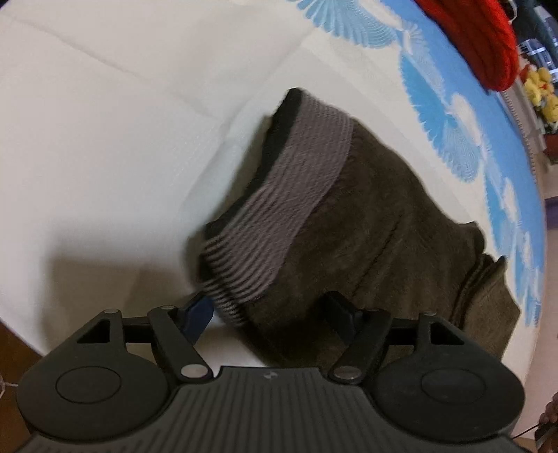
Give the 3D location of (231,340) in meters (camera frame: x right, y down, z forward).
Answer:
(-0.025, 0.066, 0.146)

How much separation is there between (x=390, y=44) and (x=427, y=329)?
415 millimetres

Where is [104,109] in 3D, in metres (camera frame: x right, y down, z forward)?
(-0.116, -0.084, 0.136)

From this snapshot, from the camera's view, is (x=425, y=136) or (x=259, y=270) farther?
(x=425, y=136)

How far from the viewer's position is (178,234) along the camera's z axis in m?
0.152

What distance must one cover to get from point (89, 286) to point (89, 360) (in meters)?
0.089

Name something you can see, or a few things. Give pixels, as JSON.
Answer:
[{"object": "grey ribbed waistband", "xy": [279, 208]}]

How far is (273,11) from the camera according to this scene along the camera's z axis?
0.208 meters

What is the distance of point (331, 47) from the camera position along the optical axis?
0.768 ft

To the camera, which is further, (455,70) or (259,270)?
(455,70)

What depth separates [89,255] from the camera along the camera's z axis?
0.127 metres

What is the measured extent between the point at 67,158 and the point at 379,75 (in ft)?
1.104

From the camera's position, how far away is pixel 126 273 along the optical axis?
13.6cm

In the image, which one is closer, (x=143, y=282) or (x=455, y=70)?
(x=143, y=282)

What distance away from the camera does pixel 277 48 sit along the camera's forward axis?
0.202 metres

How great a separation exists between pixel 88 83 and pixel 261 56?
147mm

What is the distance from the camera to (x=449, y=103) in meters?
0.361

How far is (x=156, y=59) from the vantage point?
154 millimetres
